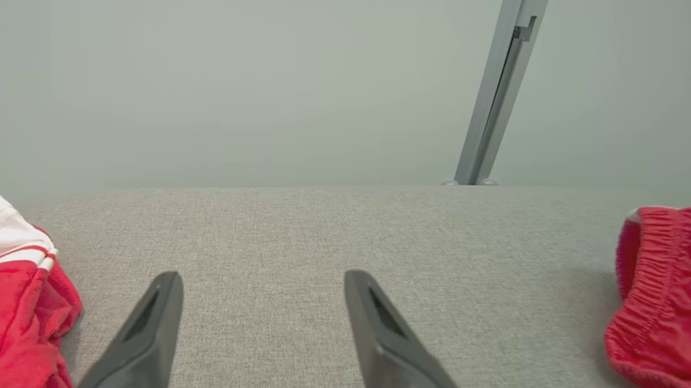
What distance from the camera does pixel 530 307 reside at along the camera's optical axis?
10.66 inches

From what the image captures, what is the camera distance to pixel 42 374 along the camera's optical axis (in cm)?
13.3

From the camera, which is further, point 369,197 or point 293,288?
point 369,197

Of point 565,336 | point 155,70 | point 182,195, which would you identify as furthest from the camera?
point 155,70

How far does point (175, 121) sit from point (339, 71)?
10.58 inches

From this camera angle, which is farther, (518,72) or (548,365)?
(518,72)

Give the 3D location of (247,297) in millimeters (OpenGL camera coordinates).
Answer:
(-62, -66, -252)

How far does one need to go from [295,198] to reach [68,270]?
0.698ft

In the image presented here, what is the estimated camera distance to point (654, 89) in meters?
0.764

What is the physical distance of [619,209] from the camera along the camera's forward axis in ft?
1.403

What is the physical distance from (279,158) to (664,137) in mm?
671

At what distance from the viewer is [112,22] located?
567 millimetres

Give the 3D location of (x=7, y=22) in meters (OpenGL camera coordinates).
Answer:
(-0.477, 0.252, -0.535)

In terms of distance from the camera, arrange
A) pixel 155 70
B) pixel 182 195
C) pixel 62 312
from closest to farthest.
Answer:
pixel 62 312 → pixel 182 195 → pixel 155 70

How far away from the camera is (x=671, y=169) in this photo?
844mm

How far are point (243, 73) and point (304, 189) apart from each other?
0.292 metres

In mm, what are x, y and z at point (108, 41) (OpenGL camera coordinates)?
(-342, 225, -576)

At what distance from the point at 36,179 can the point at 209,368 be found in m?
0.651

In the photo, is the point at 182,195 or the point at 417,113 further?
the point at 417,113

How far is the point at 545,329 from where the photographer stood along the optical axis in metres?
0.254

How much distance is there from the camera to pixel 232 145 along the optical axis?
678 millimetres

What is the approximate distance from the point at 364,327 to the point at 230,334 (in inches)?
6.34

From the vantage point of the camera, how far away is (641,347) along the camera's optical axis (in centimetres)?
22.0
